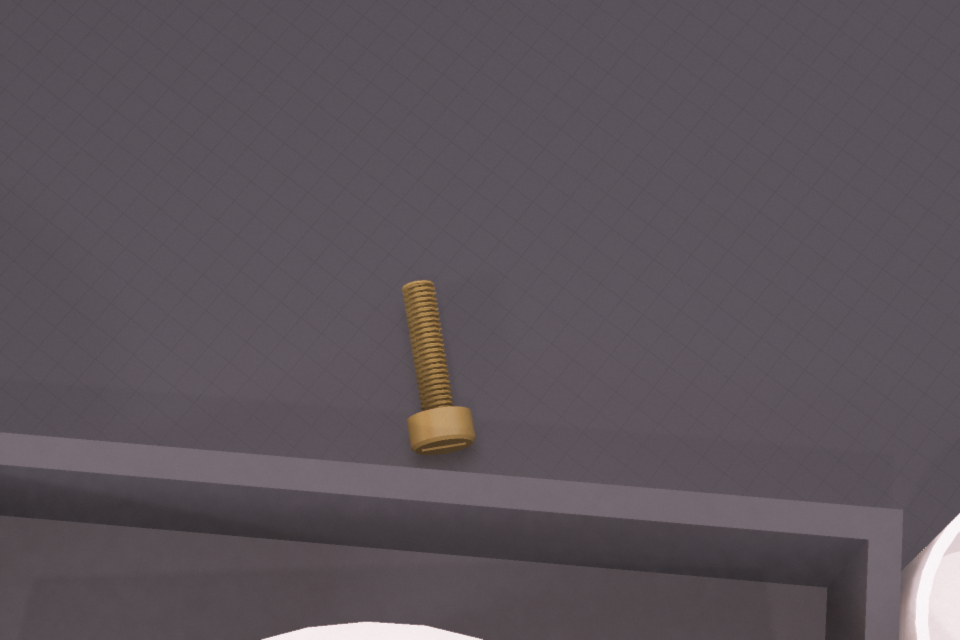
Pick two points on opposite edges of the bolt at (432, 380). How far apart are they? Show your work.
Physical size ~ 5.2 cm
Opposite edges: (416, 281), (445, 453)
Size in pixels = sqrt((445 - 416)**2 + (453 - 281)**2) = 174 px
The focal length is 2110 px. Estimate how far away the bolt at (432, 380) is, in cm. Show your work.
Distance = focal length * physical size / size in pixels = 2110 * 5.2 / 174 = 63.1 cm
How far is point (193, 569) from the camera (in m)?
0.61
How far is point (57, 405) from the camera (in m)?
0.63
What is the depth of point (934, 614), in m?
0.60
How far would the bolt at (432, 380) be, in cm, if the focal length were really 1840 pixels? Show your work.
Distance = focal length * physical size / size in pixels = 1840 * 5.2 / 174 = 55.0 cm
